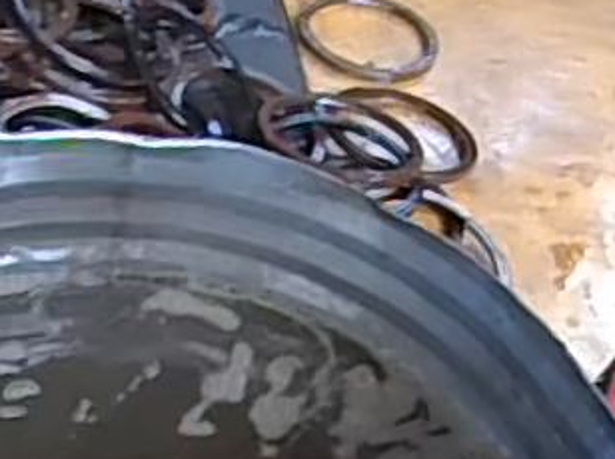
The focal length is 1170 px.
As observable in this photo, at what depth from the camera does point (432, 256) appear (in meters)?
0.741

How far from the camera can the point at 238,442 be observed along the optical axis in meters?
0.737

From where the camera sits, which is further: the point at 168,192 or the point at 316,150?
the point at 316,150

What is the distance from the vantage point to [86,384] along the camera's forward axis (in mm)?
754

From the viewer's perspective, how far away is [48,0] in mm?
1288

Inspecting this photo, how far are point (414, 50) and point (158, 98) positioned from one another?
0.475 metres

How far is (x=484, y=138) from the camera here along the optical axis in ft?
4.776

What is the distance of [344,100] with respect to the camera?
140.2 cm

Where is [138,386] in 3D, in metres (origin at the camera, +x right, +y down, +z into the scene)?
(-0.110, 0.102, 0.762)

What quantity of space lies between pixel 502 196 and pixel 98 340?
2.332 feet

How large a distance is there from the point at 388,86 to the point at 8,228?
2.556 feet

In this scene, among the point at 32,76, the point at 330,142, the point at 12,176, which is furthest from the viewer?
the point at 330,142

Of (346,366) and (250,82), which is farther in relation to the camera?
(250,82)

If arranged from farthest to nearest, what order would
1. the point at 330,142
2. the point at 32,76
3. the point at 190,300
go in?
the point at 330,142, the point at 32,76, the point at 190,300

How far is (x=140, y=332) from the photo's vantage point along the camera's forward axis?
797mm

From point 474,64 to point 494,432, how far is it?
2.910 ft

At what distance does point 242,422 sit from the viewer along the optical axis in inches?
29.54

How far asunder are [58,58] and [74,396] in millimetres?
582

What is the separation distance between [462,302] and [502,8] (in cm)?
101.5

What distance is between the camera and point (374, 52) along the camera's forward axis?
5.120ft

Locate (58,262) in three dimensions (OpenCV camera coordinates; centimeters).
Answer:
(-17.5, 2.3, 81.9)

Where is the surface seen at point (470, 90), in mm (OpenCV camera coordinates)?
(211, -180, 1526)

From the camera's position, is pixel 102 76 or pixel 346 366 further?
pixel 102 76
